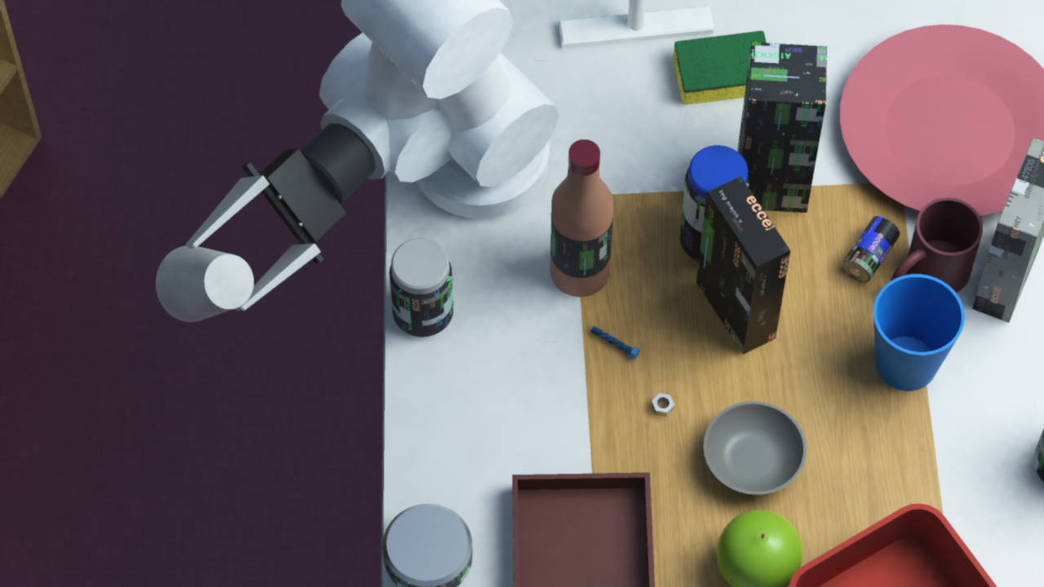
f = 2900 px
does the camera sit more than 500 cm from pixel (97, 415)
nope
Tell me the distance from the viewpoint to the can at (427, 547). Answer in centimeters. Number only.
274
Is the separation between the plate at (944, 115) and the camera under 200 cm?
nope
